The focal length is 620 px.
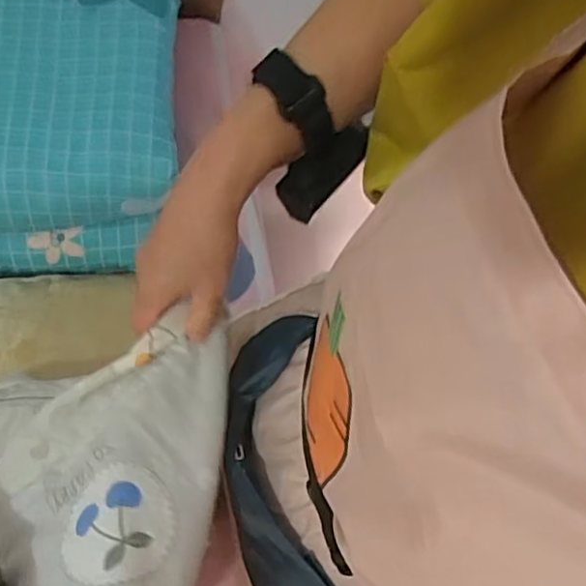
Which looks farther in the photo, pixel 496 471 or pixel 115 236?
pixel 115 236

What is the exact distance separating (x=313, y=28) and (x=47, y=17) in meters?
0.556

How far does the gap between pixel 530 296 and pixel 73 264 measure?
2.493 feet

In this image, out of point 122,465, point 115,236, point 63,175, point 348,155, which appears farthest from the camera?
point 115,236

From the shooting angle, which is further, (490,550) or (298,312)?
(298,312)

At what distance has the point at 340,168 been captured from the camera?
1.435ft

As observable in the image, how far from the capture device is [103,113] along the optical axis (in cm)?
75.5

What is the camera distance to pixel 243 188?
38.6 cm

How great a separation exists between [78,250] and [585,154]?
73.0 cm

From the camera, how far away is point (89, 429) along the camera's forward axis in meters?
0.408

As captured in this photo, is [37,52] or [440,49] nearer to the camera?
[440,49]

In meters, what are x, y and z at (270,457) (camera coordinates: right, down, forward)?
(-0.017, 0.112, 0.418)

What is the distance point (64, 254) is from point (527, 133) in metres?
0.720

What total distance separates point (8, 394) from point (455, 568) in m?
0.472

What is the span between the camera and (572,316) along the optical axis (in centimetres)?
17.5

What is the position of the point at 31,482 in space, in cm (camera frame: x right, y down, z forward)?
(-18.3, 13.2, 40.1)

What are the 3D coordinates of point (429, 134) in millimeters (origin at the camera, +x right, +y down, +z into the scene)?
(67, -80, 356)

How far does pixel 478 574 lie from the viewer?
8.69 inches

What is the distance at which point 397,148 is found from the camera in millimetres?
398

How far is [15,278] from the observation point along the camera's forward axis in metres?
0.830

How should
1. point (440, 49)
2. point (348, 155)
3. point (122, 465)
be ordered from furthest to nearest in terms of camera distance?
point (348, 155) → point (122, 465) → point (440, 49)

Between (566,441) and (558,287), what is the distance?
0.145 ft

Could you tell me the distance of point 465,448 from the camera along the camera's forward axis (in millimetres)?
215
